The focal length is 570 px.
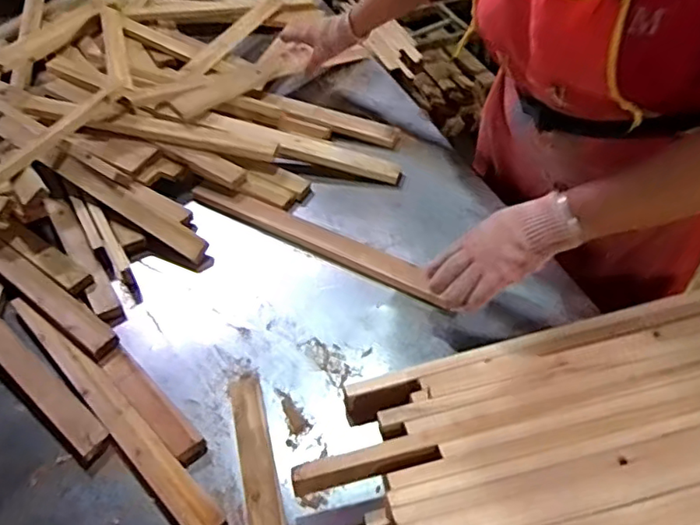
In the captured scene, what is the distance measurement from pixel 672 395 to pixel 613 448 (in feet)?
0.311

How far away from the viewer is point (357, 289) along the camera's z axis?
834 millimetres

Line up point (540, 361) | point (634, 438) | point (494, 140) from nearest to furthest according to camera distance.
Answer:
point (634, 438), point (540, 361), point (494, 140)

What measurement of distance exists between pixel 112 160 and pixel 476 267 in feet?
2.139

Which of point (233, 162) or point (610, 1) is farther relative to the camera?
point (233, 162)

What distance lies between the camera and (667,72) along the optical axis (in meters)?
0.609

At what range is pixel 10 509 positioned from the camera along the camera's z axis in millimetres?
607

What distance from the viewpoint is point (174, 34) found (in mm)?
1511

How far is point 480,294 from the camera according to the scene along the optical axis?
70.6 cm

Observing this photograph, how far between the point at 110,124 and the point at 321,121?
399 millimetres

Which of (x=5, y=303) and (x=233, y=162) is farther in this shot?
(x=233, y=162)

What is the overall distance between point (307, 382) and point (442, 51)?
172.4 centimetres

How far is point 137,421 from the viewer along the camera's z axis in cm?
65.8

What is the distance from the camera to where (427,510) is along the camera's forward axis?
0.524 metres

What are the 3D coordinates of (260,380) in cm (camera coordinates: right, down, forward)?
(-11.7, 15.2, 71.5)

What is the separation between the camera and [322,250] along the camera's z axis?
2.976 ft

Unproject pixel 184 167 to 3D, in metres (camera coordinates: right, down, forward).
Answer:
(-0.298, -0.168, 1.010)

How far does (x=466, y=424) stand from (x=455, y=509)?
0.293 ft

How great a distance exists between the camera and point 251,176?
100.0cm

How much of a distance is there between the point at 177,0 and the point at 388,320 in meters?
1.260

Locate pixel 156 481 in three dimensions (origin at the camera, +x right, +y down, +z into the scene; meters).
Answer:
(-0.217, 0.245, 0.607)

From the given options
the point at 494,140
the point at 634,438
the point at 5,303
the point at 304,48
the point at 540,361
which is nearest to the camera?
the point at 634,438

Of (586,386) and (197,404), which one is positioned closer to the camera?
(586,386)
